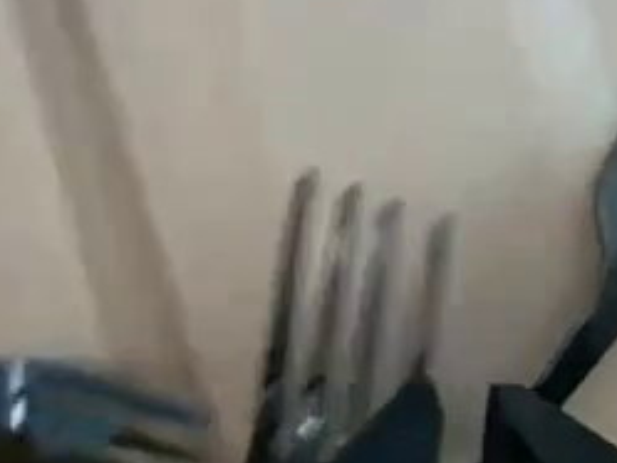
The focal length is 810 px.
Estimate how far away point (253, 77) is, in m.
0.12
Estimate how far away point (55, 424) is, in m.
0.12
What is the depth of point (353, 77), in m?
0.12
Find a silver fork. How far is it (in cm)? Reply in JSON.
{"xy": [323, 375], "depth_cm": 12.0}
